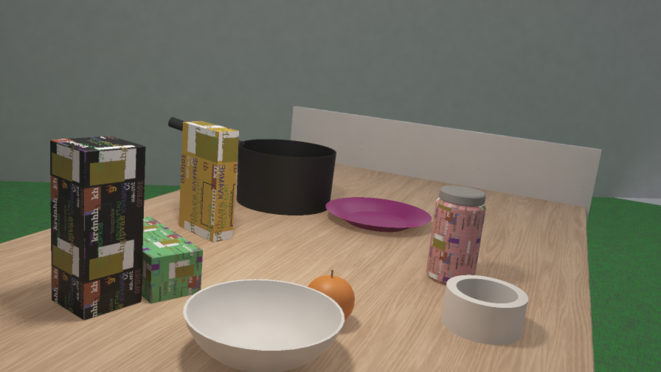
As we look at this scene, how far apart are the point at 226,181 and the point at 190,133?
0.333ft

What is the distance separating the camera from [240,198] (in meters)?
1.190

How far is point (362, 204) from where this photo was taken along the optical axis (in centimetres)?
123.8

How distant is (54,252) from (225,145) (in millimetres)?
321

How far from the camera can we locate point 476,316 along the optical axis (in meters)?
0.705

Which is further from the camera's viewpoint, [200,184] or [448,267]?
[200,184]

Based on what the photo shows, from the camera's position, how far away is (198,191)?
3.191ft

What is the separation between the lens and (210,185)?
3.112 feet

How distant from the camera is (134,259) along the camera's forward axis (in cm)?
70.5

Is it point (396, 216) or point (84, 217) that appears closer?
point (84, 217)

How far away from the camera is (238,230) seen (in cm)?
103.3

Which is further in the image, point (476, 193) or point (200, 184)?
point (200, 184)

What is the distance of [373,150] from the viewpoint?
166.1cm

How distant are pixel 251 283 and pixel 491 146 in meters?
1.004

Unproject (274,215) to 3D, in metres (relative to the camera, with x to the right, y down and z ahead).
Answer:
(-0.108, 0.057, 1.141)

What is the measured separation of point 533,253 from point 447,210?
0.304m

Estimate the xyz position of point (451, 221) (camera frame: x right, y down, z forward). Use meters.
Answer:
(0.174, 0.050, 0.853)
